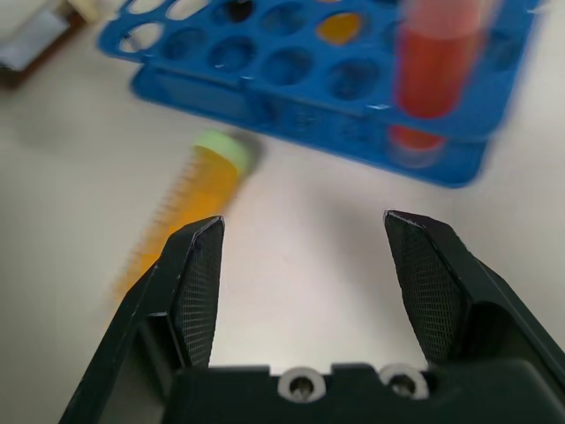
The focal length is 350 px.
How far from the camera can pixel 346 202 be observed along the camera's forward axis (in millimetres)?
195

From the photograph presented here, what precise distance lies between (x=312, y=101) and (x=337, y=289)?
0.311 feet

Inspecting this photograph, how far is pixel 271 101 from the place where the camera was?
20.3cm

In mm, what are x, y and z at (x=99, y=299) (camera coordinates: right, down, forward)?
(-104, 51, 201)

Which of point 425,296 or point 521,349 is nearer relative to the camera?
point 521,349

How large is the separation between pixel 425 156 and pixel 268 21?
120 mm

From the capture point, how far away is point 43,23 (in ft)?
0.914

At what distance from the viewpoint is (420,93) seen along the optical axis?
0.143m

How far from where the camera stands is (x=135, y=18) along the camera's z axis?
224 millimetres

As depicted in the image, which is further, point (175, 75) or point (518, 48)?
point (175, 75)

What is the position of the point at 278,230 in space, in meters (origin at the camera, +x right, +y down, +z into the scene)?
(-0.001, 0.010, 0.196)

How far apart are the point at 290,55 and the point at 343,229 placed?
0.324 ft

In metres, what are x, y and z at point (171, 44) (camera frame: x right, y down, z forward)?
(-0.066, -0.101, 0.211)

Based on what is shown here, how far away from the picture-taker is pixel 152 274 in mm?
72

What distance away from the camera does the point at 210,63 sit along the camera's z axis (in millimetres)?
198

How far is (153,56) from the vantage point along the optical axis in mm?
205

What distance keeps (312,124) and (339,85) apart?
1.31 inches

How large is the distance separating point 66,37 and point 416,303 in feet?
1.158

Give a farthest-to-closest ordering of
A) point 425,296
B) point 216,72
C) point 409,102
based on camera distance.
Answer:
1. point 216,72
2. point 409,102
3. point 425,296

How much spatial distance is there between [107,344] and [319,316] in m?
0.127

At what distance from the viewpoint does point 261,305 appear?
18.2 cm

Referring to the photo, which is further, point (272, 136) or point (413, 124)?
point (272, 136)

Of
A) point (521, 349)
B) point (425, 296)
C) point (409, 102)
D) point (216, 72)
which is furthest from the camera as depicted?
point (216, 72)
